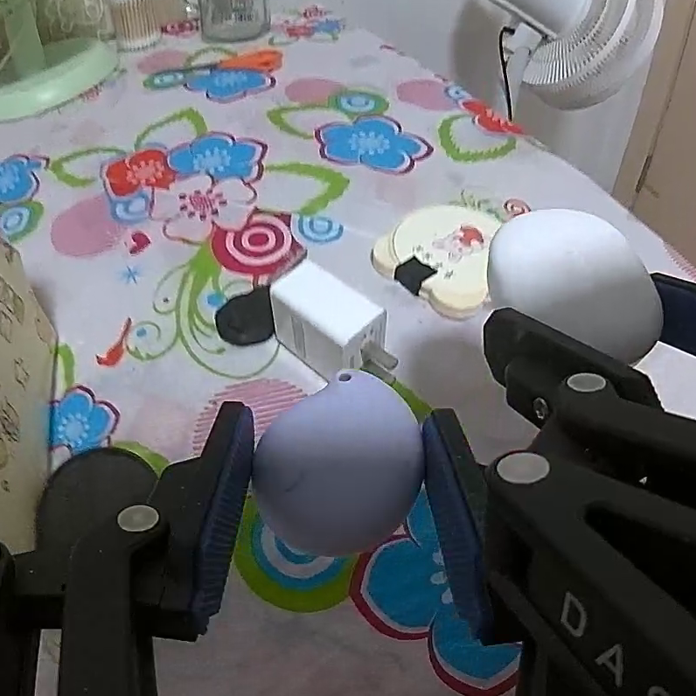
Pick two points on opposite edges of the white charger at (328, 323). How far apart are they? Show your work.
Actual size: about 6.3 cm
Opposite edges: (275, 281), (388, 370)
Size in pixels = sqrt((388 - 275)^2 + (370 - 281)^2) = 144 px
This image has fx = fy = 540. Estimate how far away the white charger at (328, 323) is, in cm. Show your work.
Distance = focal length * actual size / size in pixels = 540 * 6.3 / 144 = 23.6 cm
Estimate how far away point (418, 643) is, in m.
0.158
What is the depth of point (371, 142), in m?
0.385
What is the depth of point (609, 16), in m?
0.611
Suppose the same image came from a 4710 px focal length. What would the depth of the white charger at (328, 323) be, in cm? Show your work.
Distance = focal length * actual size / size in pixels = 4710 * 6.3 / 144 = 206.1 cm
